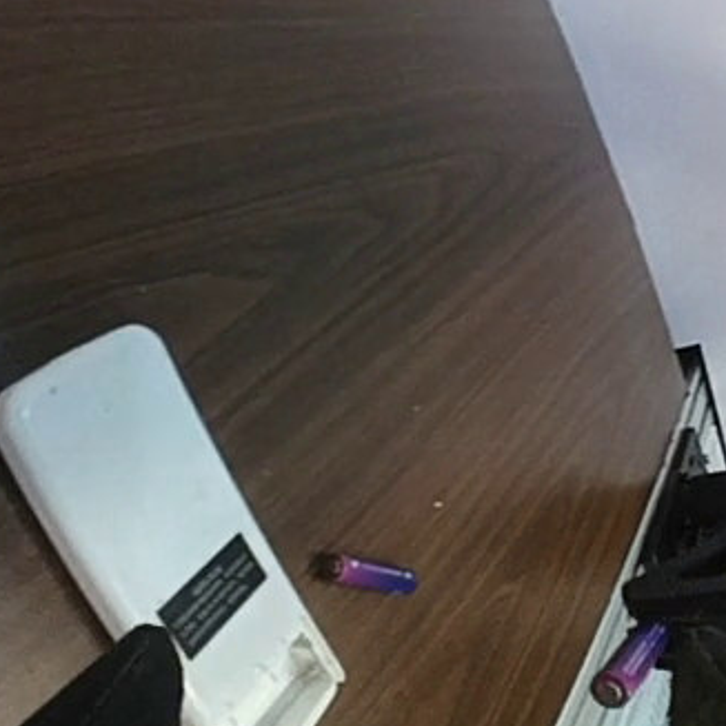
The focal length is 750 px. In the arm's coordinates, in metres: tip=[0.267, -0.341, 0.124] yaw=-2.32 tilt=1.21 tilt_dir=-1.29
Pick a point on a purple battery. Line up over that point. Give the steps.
Purple battery: at (627, 671)
Going straight down, the gripper lands at: (35, 633)
Error right in the image ≈ 0.084 m
Error up in the image ≈ -0.002 m
Image right, in the arm's axes = (cos(yaw), sin(yaw)) = (cos(-2.32), sin(-2.32)) = (-0.681, -0.732)
Image up, in the arm's axes = (-sin(yaw), cos(yaw)) = (0.732, -0.681)
Move = error right × image right + error up × image up = 0.084 × (-0.681, -0.732) + (-0.002) × (0.732, -0.681) = (-0.059, -0.060) m
New position = tip + move = (0.267, -0.341) + (-0.059, -0.060) = (0.208, -0.401) m
Distance to move = √((-0.059)² + (-0.060)²) = 0.084 m
Lined up to begin with (within 0.02 m)? 0.084 ≥ 0.02, so no
